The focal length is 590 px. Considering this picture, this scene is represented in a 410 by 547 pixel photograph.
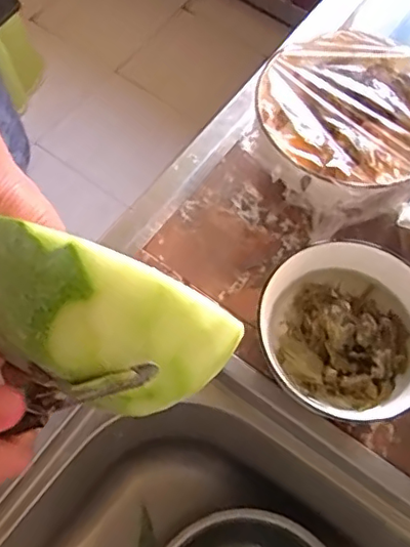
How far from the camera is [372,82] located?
46.0 cm

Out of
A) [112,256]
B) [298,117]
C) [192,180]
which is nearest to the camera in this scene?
[112,256]

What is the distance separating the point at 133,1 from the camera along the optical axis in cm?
170.8

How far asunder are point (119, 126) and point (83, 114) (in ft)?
0.35

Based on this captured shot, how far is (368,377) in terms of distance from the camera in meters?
0.40

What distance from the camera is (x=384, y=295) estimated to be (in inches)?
16.90

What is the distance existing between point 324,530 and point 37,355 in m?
0.38

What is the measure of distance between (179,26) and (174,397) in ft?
5.23

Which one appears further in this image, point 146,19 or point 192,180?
point 146,19

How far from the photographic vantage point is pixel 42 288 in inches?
9.01

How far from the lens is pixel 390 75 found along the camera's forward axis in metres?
0.47

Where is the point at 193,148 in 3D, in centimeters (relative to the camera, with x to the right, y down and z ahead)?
(-1.1, -11.1, 52.0)

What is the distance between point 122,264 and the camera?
0.746 feet

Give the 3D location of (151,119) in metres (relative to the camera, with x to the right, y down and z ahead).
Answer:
(-0.146, -0.415, 1.583)

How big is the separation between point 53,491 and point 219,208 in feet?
1.01

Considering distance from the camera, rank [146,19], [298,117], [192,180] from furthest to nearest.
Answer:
[146,19]
[192,180]
[298,117]

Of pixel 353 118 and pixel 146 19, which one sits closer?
pixel 353 118

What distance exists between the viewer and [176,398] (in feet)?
0.87

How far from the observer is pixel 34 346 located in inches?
9.44

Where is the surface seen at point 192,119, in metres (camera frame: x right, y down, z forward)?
(-0.035, -0.403, 1.538)

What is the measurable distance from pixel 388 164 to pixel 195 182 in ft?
0.53

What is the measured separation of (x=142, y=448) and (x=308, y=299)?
23.5cm
